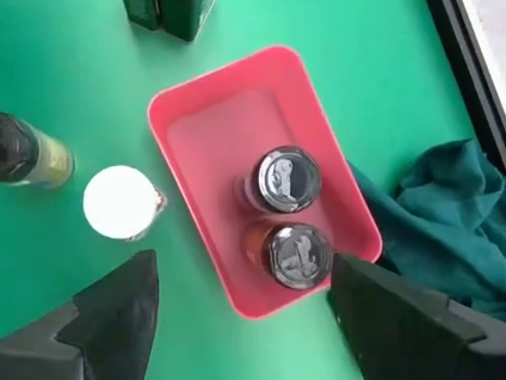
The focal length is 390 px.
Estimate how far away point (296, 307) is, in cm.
36.1
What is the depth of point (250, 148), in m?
0.361
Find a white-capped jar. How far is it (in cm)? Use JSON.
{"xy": [118, 203], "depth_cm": 24.5}
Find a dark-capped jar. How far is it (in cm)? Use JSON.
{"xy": [4, 149], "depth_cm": 24.2}
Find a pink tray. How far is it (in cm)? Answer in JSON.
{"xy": [218, 126], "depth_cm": 36.0}
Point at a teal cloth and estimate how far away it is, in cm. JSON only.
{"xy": [470, 233], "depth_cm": 29.1}
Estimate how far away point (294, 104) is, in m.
0.332
